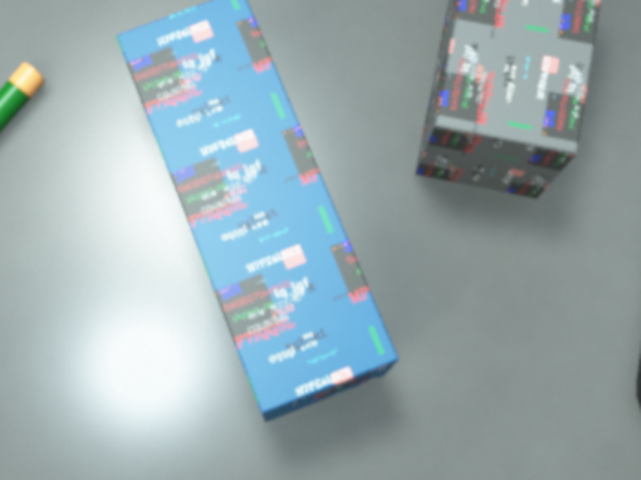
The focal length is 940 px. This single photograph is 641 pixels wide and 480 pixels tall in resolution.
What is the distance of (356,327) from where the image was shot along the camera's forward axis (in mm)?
440

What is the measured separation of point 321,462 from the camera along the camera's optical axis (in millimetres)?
492

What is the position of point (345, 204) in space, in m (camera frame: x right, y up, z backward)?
(0.014, 0.020, -0.528)

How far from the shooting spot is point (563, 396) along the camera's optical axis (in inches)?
19.90

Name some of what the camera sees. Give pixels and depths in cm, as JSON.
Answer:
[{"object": "box", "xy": [257, 206], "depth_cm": 45.3}]

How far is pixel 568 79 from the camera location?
1.537 ft

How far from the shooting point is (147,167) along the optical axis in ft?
1.738

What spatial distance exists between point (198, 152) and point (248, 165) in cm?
2.5

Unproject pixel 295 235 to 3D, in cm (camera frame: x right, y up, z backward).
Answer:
(-1.2, 0.2, -45.0)

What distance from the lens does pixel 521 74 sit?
0.468 meters

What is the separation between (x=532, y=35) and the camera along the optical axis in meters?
0.474

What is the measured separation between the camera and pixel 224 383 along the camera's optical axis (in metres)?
0.501
